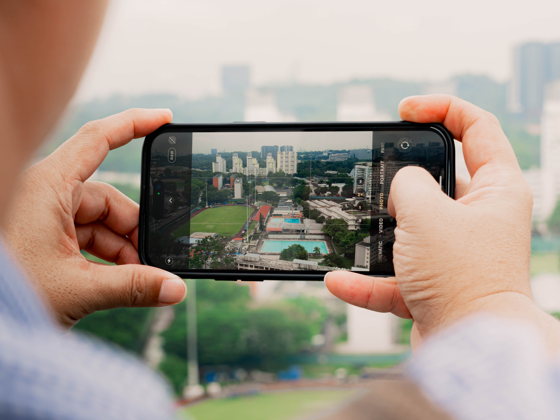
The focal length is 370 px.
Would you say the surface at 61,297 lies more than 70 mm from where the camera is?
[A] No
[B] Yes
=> [B]
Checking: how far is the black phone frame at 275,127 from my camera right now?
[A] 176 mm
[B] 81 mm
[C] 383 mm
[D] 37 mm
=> [A]
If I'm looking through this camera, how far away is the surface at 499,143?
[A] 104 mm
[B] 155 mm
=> [B]
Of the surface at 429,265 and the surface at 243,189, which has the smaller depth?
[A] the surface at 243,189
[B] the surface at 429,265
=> [B]
